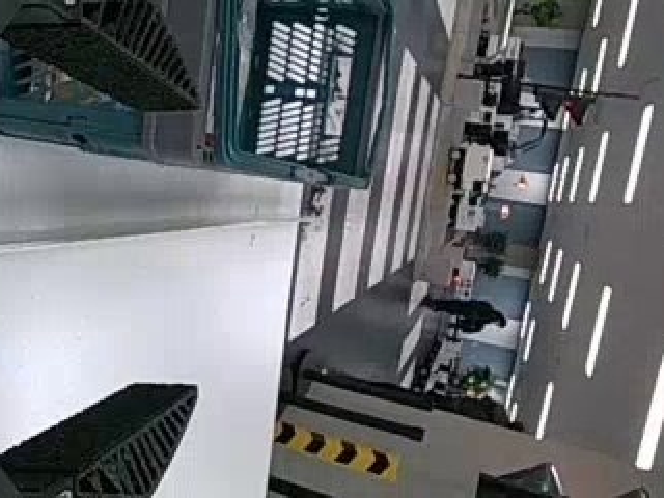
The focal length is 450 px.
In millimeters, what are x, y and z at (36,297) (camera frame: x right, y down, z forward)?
(-211, 35, 341)

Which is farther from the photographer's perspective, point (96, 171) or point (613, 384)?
point (613, 384)

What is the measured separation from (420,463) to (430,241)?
5.016 metres

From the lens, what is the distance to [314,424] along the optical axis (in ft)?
8.882

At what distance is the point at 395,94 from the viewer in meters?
3.936

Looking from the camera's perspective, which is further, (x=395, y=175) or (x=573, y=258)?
(x=573, y=258)

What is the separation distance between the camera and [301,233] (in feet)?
8.647

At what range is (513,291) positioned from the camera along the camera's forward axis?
36.916ft

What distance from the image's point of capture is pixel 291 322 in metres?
2.733

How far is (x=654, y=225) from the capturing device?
4523 millimetres

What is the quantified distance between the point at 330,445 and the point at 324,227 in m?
1.312

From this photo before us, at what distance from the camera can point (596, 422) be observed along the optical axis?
5.153 meters

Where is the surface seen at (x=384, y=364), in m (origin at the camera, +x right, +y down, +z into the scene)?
(0.713, 1.528, 5.937)

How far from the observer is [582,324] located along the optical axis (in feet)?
22.272

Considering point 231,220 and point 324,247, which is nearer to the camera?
point 231,220

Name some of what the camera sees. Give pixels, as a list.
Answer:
- basket (378, 115)

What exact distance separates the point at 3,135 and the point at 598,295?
7.189 metres

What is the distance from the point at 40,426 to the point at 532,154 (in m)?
12.452
